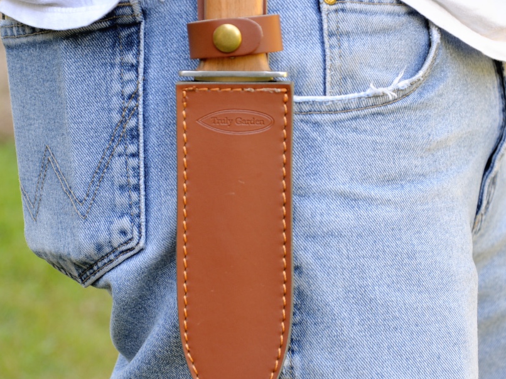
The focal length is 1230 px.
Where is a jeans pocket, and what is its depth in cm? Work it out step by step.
Position in the image: (80, 140)
Edge pixels: (74, 31), (87, 285)
Apparent span = √((87 - 74)² + (285 - 31)²) = 254 px
Actual span ≈ 14.4 cm
Distance = focal length × actual span / apparent span = 1230 × 14.4 / 254 = 69.7 cm
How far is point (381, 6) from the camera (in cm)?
69.0
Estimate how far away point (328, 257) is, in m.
0.668
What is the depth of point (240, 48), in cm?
66.4
